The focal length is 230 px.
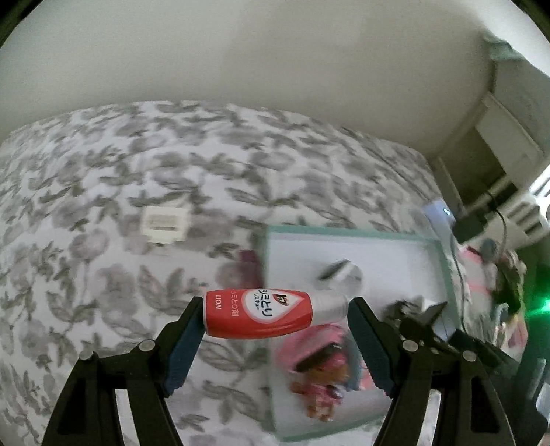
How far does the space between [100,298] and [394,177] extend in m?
0.516

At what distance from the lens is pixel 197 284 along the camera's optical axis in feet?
0.754

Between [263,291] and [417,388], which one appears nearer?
[417,388]

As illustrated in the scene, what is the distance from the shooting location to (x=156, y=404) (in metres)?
0.043

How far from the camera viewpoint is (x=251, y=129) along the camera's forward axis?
0.375 meters

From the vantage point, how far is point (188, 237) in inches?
10.00

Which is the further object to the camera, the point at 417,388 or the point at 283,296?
the point at 283,296

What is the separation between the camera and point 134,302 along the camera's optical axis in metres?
0.202

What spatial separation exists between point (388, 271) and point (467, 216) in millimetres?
201

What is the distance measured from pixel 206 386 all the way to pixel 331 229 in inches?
8.88

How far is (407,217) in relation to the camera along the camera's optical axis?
1.153 feet

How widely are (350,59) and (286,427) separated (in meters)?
0.603

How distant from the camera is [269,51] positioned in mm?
351

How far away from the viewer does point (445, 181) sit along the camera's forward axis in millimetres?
493

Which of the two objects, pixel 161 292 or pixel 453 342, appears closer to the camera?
pixel 453 342

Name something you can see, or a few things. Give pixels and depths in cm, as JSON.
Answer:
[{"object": "floral bedspread", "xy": [92, 209], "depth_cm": 24.1}, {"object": "small white box", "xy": [163, 224], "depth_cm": 22.9}, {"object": "teal-edged white tray", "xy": [351, 233], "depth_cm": 27.5}, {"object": "red bottle", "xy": [257, 315], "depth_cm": 9.8}]

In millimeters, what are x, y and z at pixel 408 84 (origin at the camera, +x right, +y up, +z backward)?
(302, 329, -383)

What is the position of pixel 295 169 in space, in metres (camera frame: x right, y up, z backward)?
(0.031, 0.082, -0.343)
